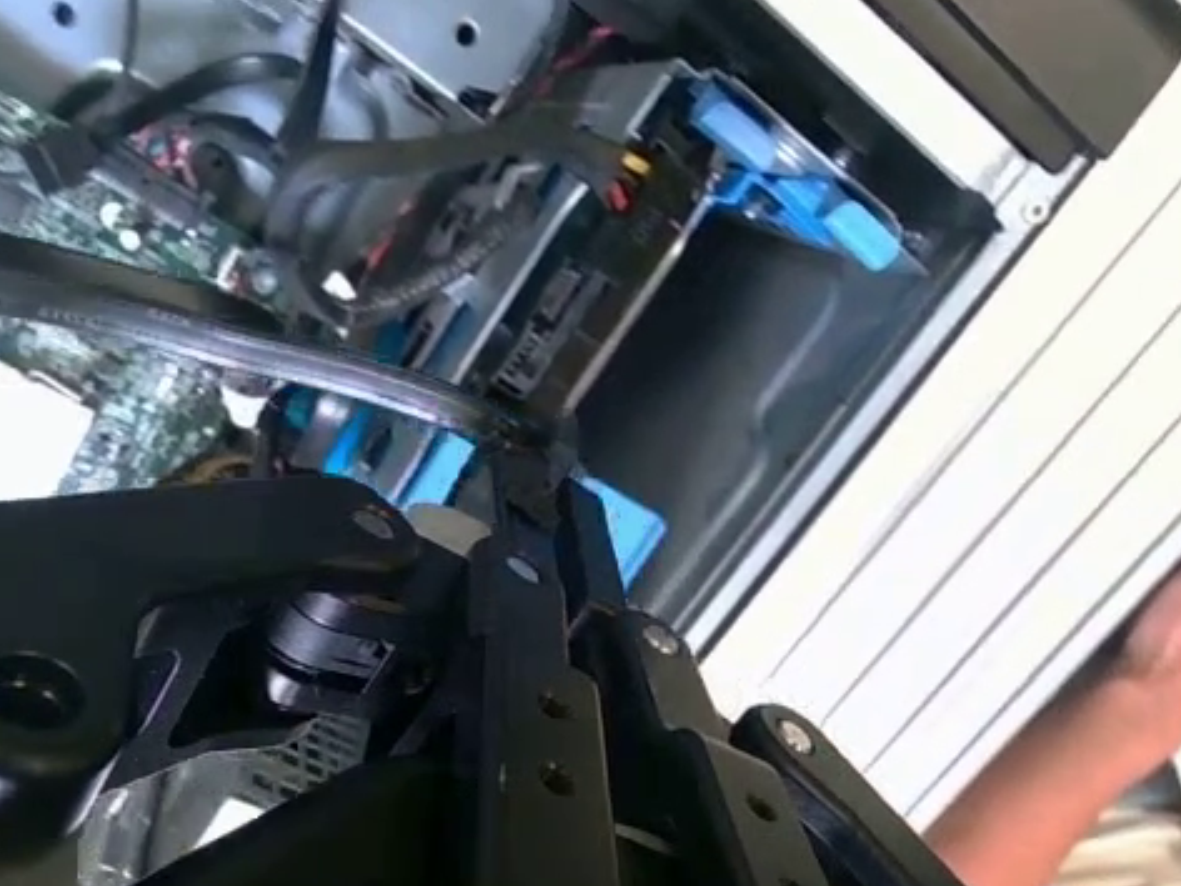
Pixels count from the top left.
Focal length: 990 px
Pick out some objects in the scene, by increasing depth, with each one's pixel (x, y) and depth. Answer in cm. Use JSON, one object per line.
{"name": "blue plastic latch", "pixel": [739, 136], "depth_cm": 17.7}
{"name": "blue plastic latch", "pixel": [849, 224], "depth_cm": 18.6}

